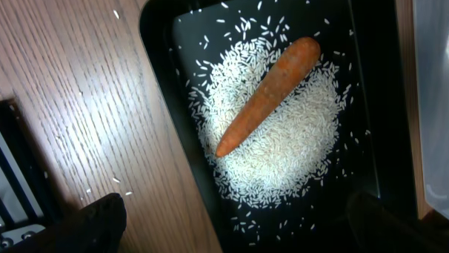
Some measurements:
Query: If the gripper moved a little to the right in this view, would it get closer to the carrot?
(A) no (B) yes
Result: B
Query: If the camera pans right, does the carrot leave the frame later or earlier than whatever is at the centre right now?
(A) earlier (B) later
Result: B
Query: With 12 o'clock as straight ahead, which is closer to the direction of the black tray at 357,7 for a viewer at the camera looking where it looks: 9 o'clock or 3 o'clock?
(A) 9 o'clock (B) 3 o'clock
Result: B
